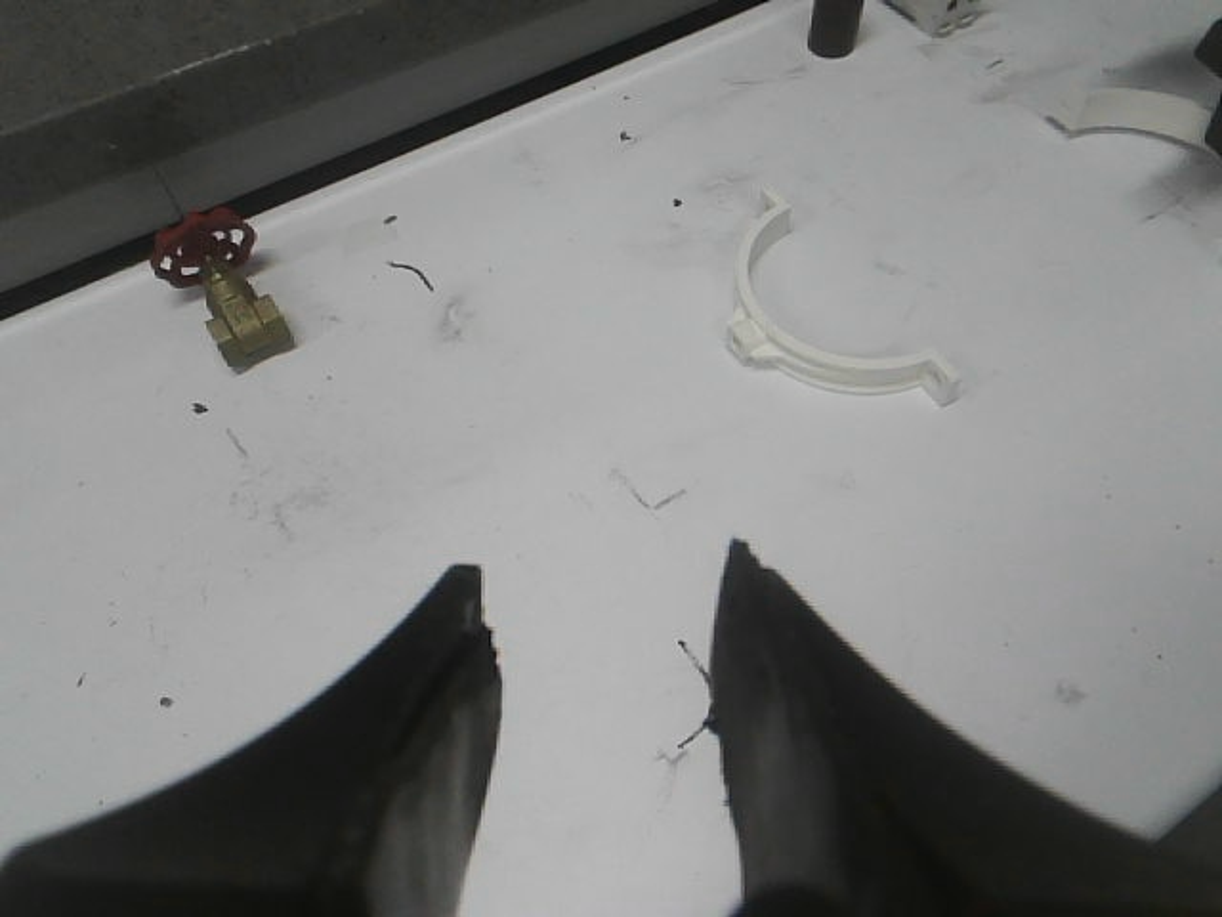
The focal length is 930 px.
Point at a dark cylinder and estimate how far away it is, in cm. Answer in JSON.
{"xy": [829, 42], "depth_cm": 58.5}
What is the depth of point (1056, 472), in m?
0.414
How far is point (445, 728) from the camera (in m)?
0.094
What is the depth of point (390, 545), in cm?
40.5
